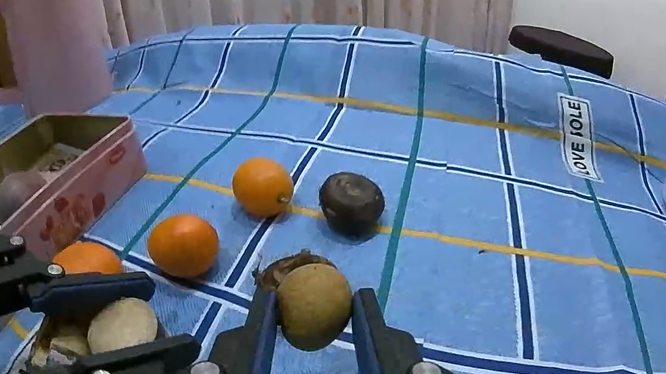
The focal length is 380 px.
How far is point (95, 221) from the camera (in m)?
0.240
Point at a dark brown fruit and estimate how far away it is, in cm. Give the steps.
Position in the image: (352, 202)
Edge pixels: (320, 189), (379, 217)
Size in the image = sqrt((379 - 320)**2 + (217 - 189)**2) = 65 px
Physical size ~ 3.8 cm
Depth = focal length * physical size / size in the image = 380 * 3.8 / 65 = 22.2 cm
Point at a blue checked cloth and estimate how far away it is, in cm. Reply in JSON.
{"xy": [521, 271], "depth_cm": 18.3}
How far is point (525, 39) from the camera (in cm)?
156.2
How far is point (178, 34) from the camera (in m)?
0.466
